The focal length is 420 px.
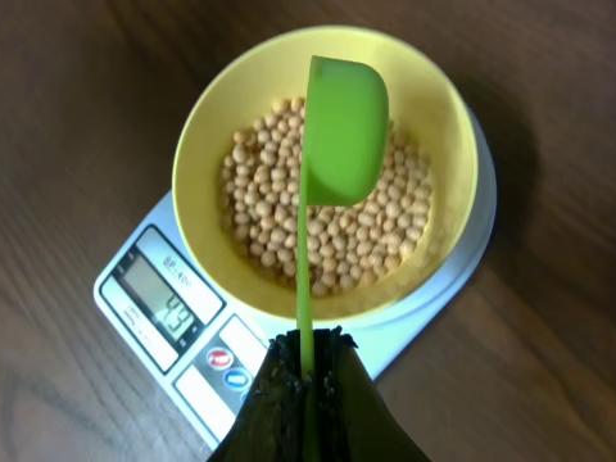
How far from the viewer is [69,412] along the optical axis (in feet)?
0.835

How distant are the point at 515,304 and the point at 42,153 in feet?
1.058

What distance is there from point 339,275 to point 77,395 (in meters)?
0.191

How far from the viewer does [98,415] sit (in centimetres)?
25.0

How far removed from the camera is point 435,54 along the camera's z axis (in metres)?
0.250

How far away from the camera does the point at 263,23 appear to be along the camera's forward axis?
27.8cm

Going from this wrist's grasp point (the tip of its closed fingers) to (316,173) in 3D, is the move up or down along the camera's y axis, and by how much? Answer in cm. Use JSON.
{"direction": "up", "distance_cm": 5.1}

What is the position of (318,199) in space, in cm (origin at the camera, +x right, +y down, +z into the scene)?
(0.3, -1.0, 12.6)

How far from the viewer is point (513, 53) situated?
0.792ft

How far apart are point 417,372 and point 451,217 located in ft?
0.320

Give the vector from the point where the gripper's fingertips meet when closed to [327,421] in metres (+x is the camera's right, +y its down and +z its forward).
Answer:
(0.006, -0.004, -0.030)

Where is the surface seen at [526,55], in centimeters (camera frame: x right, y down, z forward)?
(12.6, -10.1, 24.0)

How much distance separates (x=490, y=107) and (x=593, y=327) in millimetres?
128

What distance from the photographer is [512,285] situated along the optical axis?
21.9 centimetres

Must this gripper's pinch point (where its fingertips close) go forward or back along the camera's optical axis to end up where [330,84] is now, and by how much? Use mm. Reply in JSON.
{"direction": "forward", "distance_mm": 29}

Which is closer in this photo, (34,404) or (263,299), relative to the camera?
(263,299)

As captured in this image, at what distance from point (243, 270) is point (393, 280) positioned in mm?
65

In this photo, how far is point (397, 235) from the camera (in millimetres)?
186

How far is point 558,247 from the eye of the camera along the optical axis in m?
0.218

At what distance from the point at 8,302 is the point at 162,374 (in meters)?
0.135

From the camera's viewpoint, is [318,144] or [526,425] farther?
[526,425]

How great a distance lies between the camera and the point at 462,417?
0.696 feet

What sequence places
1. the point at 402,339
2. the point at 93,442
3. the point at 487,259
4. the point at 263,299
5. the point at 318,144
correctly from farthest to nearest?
the point at 93,442
the point at 487,259
the point at 402,339
the point at 263,299
the point at 318,144

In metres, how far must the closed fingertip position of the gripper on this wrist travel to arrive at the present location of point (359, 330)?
0.115

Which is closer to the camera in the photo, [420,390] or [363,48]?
[363,48]

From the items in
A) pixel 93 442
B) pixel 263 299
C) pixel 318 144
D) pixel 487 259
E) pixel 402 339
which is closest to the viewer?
pixel 318 144

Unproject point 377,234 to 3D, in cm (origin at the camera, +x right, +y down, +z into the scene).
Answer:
(3.1, 0.1, 18.8)
